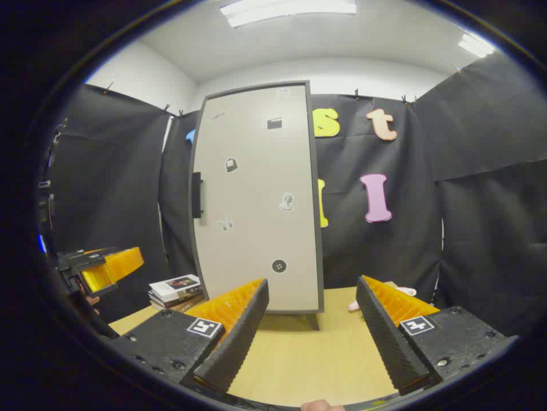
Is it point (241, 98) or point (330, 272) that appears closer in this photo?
point (241, 98)

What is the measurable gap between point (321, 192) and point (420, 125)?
2.948ft

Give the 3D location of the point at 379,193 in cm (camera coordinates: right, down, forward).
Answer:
(59.2, -7.9, 90.0)

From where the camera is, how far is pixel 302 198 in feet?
1.555

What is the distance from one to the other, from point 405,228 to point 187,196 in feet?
4.500

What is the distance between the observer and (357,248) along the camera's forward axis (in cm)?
93.3

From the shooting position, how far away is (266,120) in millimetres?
508

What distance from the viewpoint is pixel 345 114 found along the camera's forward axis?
3.380 feet

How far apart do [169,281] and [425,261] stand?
1472 millimetres

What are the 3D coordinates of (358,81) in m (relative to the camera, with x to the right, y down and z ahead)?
(0.609, -1.159, 1.036)

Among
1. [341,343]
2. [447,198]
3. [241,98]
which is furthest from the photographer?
[447,198]

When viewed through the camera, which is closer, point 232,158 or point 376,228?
point 232,158

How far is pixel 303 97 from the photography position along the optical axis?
0.495 m

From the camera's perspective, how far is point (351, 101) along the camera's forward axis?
1026 millimetres

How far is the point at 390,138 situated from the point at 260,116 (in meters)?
0.878

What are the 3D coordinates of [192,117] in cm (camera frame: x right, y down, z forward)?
(-69.5, -79.2, 123.3)

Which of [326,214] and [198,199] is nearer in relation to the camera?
[198,199]

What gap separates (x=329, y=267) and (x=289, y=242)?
2.100 feet

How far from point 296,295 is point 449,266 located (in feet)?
3.406

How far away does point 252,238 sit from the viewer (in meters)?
0.495

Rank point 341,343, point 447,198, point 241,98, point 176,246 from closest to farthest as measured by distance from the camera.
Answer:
point 341,343 < point 241,98 < point 447,198 < point 176,246

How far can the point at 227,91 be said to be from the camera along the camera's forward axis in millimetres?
558

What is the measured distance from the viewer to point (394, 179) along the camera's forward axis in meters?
0.880
